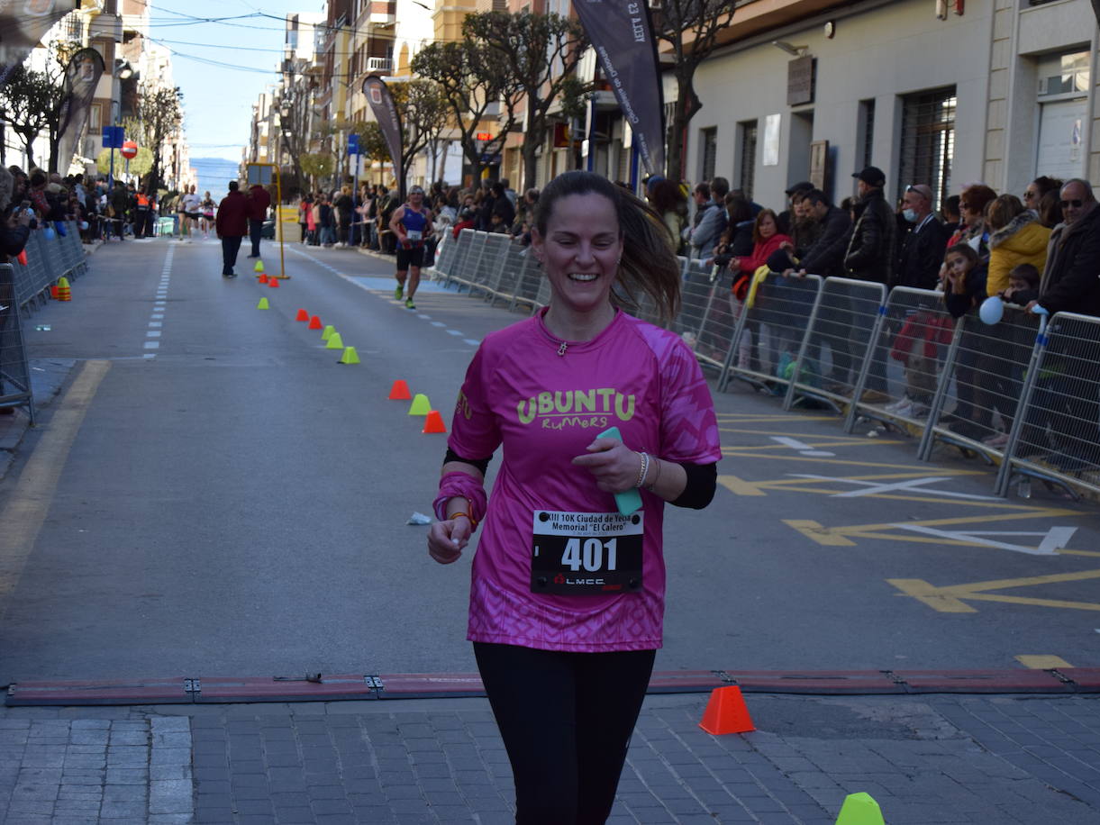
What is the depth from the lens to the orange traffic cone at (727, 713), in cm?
537.5
